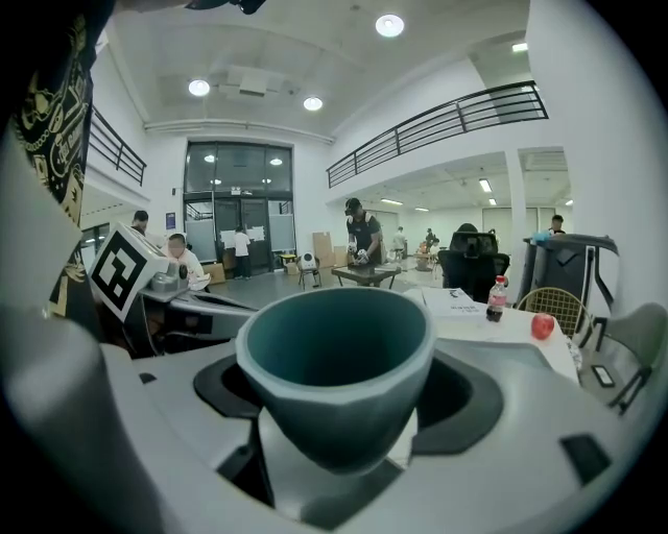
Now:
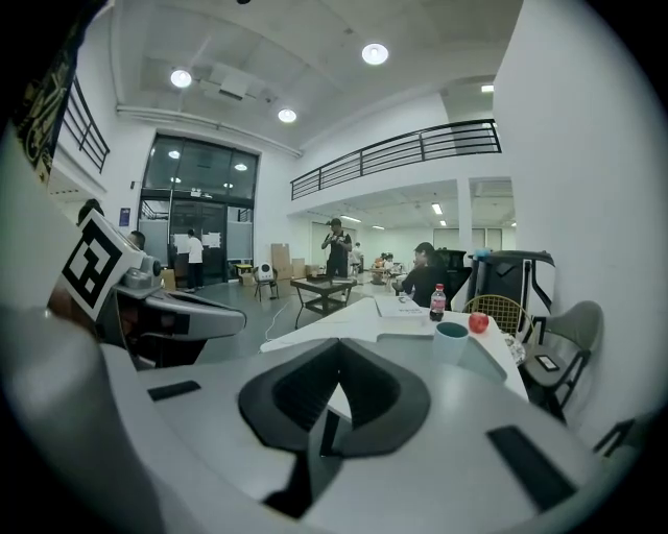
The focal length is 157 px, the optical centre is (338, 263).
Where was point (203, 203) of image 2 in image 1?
[244, 200]
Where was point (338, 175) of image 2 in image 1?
[374, 157]
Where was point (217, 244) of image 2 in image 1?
[261, 237]
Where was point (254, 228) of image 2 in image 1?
[295, 219]
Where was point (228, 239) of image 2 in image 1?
[271, 231]
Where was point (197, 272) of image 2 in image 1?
[245, 264]
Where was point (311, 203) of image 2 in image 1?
[349, 189]
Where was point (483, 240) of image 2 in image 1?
[536, 221]
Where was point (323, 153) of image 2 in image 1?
[356, 136]
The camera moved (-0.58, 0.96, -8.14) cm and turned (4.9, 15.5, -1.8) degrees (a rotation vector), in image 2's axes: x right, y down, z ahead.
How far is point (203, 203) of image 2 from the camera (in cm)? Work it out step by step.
In image 1: (244, 200)
Lens distortion: too large to triangulate
Estimated depth ≈ 366.4 cm
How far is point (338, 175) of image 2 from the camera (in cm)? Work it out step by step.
In image 1: (374, 157)
Lens distortion: too large to triangulate
Estimated depth ≈ 417.6 cm
